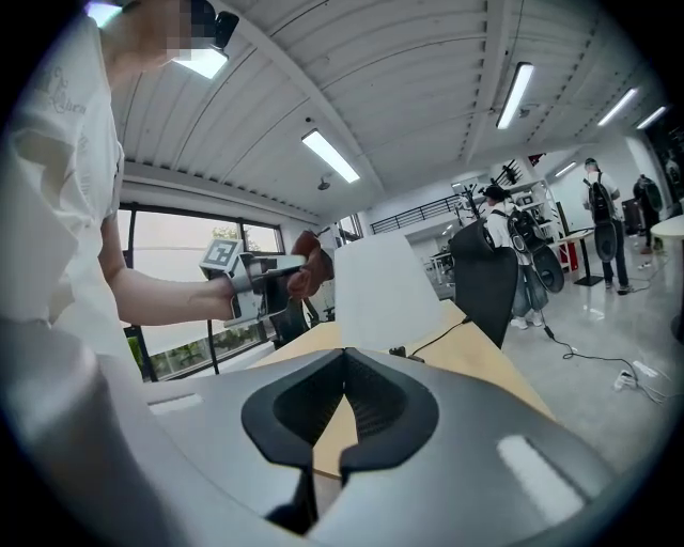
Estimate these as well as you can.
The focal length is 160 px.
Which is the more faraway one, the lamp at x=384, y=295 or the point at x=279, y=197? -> I think the point at x=279, y=197.
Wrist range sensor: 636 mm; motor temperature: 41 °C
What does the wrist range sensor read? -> 636 mm
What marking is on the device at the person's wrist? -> It has a square black-and-white marker on it.
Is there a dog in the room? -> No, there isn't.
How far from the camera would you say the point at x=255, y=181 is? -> The camera is 2.18 metres from the point at x=255, y=181.
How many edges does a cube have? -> A cube has twelve edges.
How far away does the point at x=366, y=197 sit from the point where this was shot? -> Estimated at 3.65 metres.
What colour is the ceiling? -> The ceiling is white.
